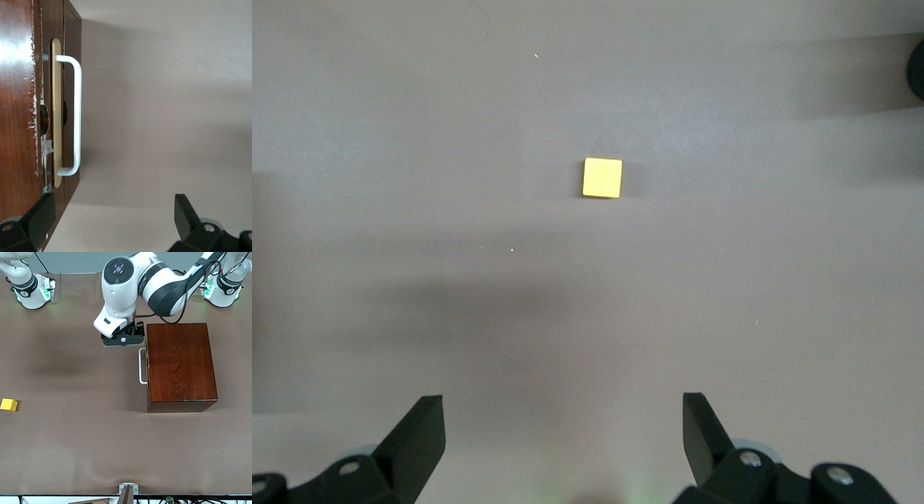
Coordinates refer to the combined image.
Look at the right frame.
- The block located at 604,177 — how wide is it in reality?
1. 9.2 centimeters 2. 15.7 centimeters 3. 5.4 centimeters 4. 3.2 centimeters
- 3
